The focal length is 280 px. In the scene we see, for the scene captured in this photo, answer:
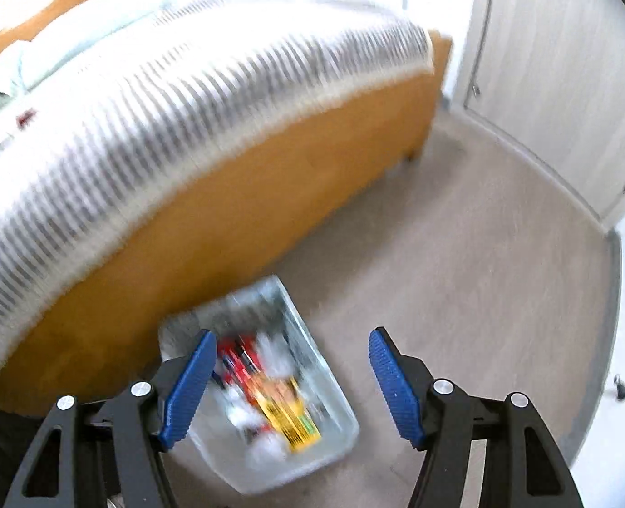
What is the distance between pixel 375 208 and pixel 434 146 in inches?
16.58

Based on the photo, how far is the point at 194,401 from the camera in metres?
0.083

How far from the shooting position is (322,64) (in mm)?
320

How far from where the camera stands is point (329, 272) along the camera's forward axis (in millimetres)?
655

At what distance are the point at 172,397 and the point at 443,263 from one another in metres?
0.701

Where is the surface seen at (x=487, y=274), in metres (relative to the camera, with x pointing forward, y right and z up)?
(0.637, 0.467, -0.051)

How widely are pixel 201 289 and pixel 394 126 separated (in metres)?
0.550

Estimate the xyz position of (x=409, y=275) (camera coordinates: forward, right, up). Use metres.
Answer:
(0.647, 0.234, -0.051)

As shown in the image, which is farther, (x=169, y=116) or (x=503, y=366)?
(x=503, y=366)

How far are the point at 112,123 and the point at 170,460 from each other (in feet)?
1.995

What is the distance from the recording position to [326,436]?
0.387 metres

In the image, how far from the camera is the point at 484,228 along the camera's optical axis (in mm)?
717

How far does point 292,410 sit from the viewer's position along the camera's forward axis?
1.363 ft

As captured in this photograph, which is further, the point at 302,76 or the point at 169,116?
the point at 302,76

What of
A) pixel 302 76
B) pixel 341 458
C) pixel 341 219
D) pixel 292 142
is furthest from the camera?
pixel 341 219

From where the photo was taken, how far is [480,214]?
2.444ft

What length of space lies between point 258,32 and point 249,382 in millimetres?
550

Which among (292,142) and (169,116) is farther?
(292,142)

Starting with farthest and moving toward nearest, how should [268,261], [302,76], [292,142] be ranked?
[268,261], [292,142], [302,76]

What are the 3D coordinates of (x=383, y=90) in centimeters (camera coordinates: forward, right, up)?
(44.9, 13.8, 30.7)

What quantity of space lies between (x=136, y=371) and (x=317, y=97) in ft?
2.020

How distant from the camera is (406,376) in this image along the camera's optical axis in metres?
0.084

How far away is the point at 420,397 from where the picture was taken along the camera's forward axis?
7.4cm
